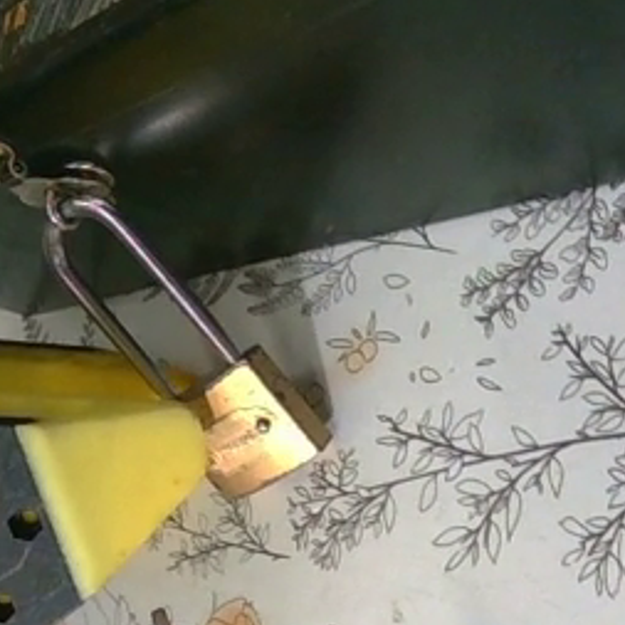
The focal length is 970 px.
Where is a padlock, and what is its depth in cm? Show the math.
Location: (265, 431)
Edges: (53, 193), (285, 472)
Apparent size = sqrt((285 - 53)^2 + (472 - 193)^2) = 363 px
Physical size ≈ 7.4 cm
Depth = focal length * physical size / apparent size = 970 * 7.4 / 363 = 19.8 cm
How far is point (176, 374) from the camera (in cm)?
23.8
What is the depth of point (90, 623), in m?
0.261
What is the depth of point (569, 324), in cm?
17.1
